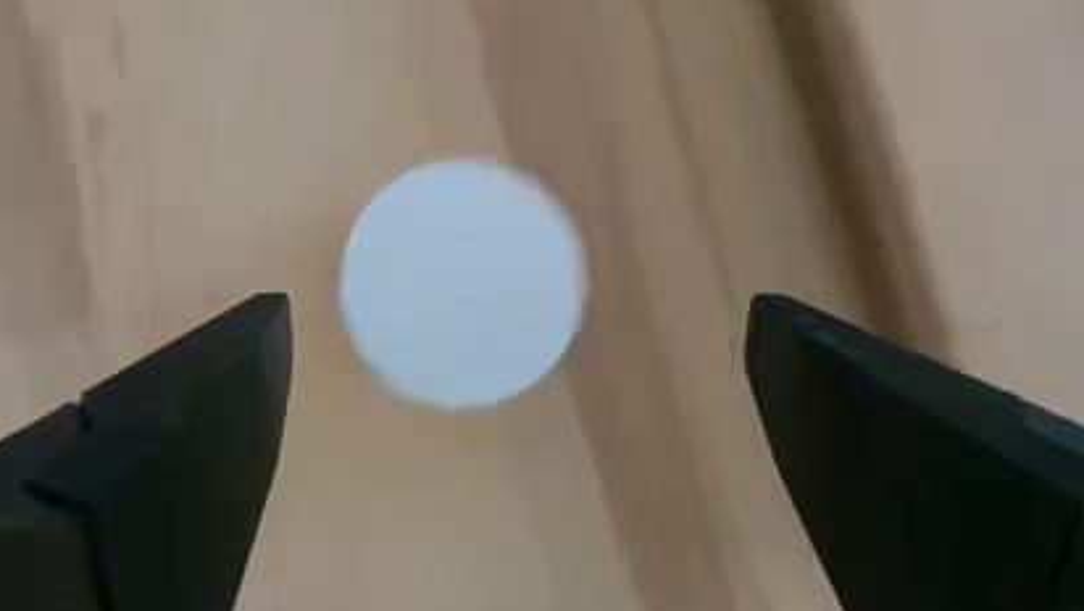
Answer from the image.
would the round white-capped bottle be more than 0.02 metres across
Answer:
yep
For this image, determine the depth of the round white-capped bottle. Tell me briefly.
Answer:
Approximately 0.153 metres.
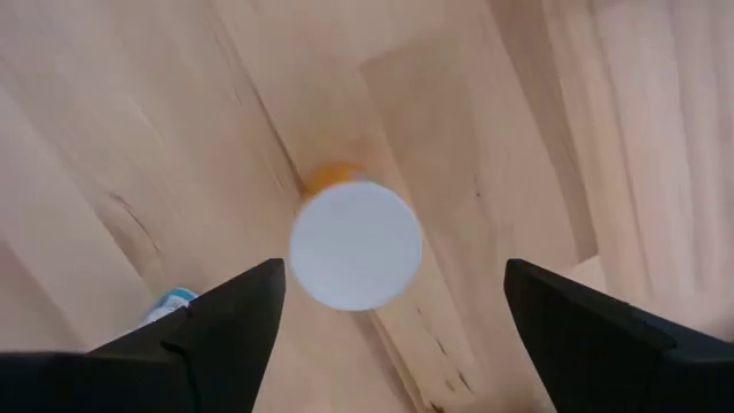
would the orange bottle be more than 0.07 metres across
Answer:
nope
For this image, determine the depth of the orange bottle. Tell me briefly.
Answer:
Approximately 0.128 metres.
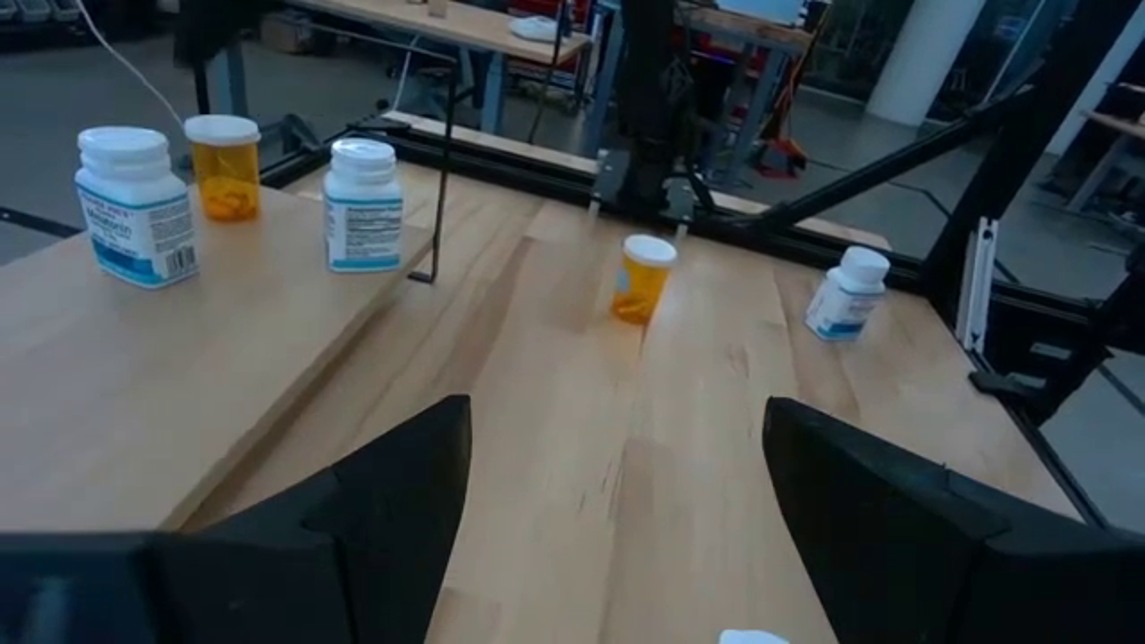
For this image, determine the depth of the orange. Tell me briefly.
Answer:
Approximately 0.402 metres.
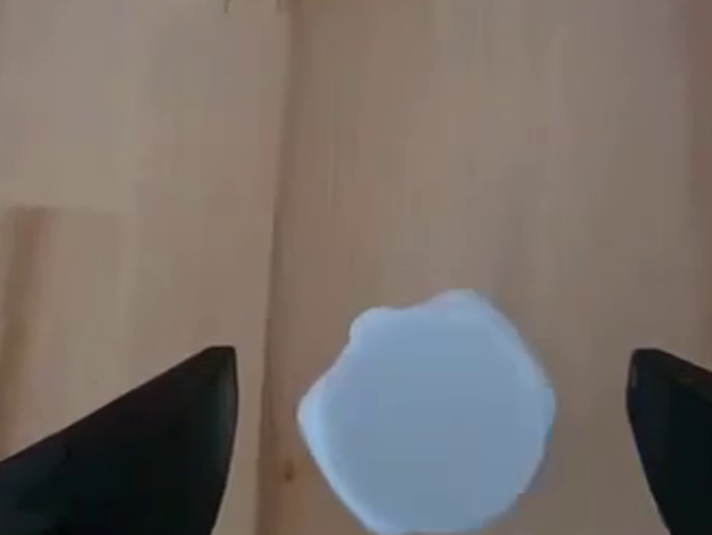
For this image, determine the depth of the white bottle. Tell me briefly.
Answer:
Approximately 0.123 metres.
